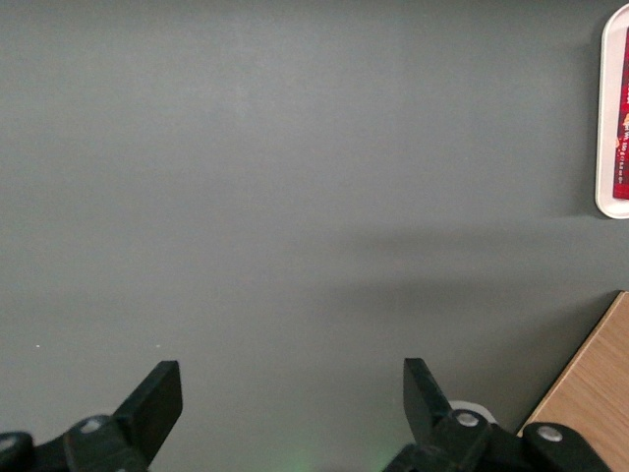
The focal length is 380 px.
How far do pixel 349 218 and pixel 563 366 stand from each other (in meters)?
0.41

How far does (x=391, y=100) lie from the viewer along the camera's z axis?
506 millimetres

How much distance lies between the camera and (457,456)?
3.36 inches

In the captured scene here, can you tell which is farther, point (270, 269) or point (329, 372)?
point (329, 372)

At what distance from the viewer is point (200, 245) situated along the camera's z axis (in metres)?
0.57

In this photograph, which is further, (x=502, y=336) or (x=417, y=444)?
(x=502, y=336)

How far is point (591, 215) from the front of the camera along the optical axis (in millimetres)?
528

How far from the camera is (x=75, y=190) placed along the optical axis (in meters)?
0.56

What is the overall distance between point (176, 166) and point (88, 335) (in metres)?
0.32

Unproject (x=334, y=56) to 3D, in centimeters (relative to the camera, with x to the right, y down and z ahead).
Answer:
(2.2, -24.1, 49.7)

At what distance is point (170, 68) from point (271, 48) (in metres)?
0.14

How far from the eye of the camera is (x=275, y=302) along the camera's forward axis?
587 millimetres

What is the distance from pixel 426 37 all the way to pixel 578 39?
189 mm

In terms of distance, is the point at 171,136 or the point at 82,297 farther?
the point at 82,297

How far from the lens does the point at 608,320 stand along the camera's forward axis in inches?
21.59

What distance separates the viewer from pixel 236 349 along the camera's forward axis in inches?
24.06

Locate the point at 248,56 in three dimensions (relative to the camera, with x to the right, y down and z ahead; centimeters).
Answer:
(-9.2, -24.4, 50.3)
